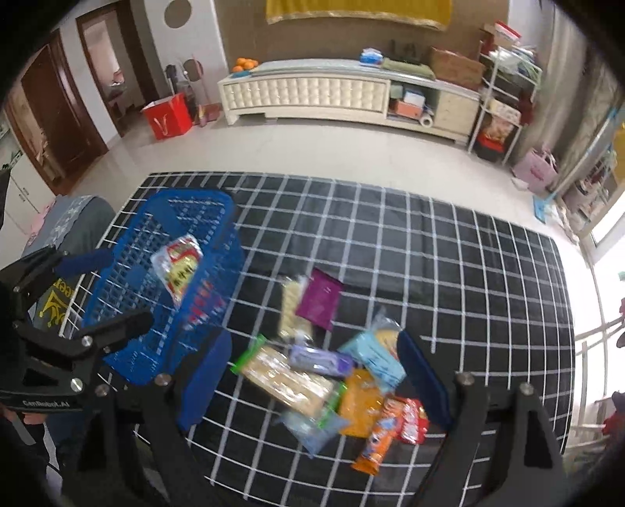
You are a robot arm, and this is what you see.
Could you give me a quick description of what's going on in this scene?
A black table with a white grid pattern holds a pile of colourful snack packets beside a blue plastic basket, with black and blue gripper parts reaching in from the edges. Behind it is a bright room with a pale tiled floor, a long low white cabinet and a wheeled shelf rack.
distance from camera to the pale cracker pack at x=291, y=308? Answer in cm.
Roughly 32.8 cm from the viewpoint.
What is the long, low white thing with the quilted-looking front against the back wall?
It looks like a low storage cabinet, like a TV stand or sideboard.
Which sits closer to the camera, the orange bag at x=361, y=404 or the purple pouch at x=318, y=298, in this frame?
The nearer one is the orange bag.
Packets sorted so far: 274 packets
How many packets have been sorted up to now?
274 packets
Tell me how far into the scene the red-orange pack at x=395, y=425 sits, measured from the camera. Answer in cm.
The camera is 23.1 cm from the red-orange pack at x=395, y=425.
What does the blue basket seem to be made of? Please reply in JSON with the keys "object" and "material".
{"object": "blue basket", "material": "plastic"}
